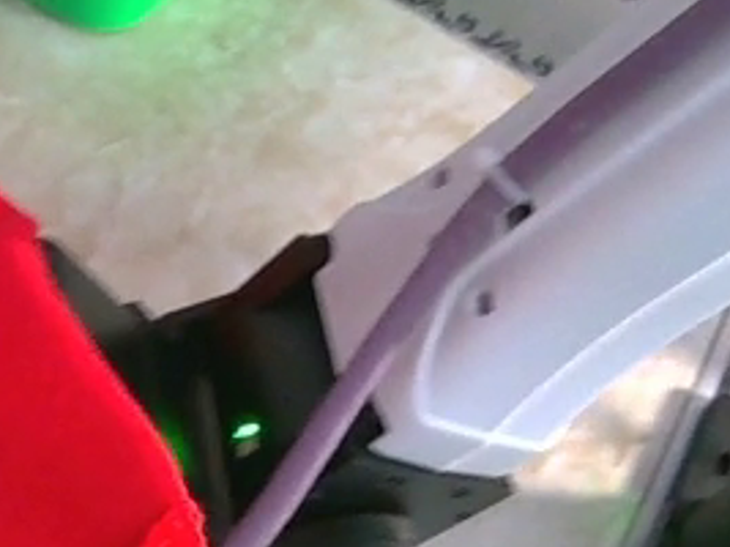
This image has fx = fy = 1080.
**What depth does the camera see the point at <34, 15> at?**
About 60.1 cm.

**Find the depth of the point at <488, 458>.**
Approximately 26.3 cm.

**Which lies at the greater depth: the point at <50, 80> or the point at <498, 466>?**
Looks like the point at <50, 80>.

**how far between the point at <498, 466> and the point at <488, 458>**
About 0.8 cm apart.

